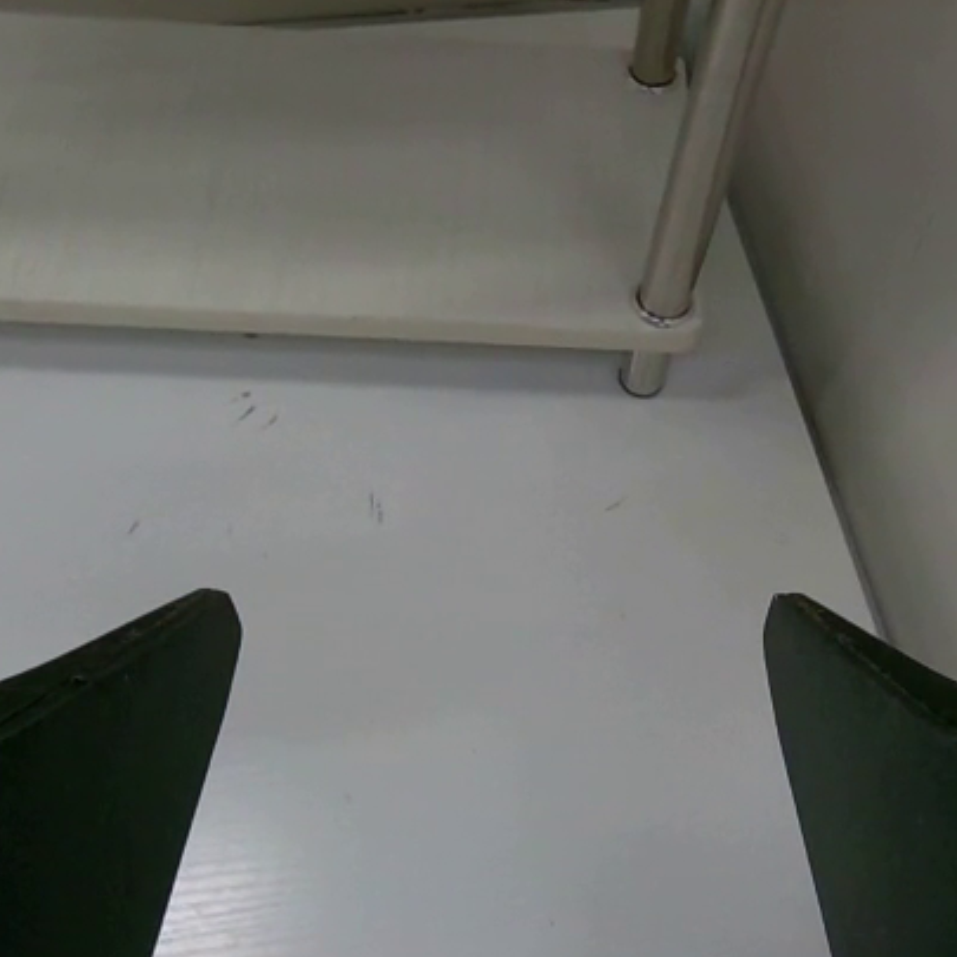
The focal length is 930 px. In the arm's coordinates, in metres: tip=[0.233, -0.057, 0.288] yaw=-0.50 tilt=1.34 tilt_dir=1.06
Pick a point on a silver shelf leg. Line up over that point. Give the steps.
Silver shelf leg: at (731, 20)
Where the gripper would land: (497, 832)
Offset right in the picture ≈ 0.071 m
Offset up in the picture ≈ 0.225 m
Picture right, in the arm's axes = (cos(yaw), sin(yaw)) = (cos(-0.50), sin(-0.50)) = (0.878, -0.479)
Picture up, in the arm's axes = (-sin(yaw), cos(yaw)) = (0.479, 0.878)
Move = offset right × picture right + offset up × picture up = 0.071 × (0.878, -0.479) + 0.225 × (0.479, 0.878) = (0.170, 0.164) m
Goal = tip + move = (0.233, -0.057) + (0.170, 0.164) = (0.403, 0.107) m
Distance to move = √(0.170² + 0.164²) = 0.236 m
Lined up to begin with (within 0.02 m)? 0.236 ≥ 0.02, so no
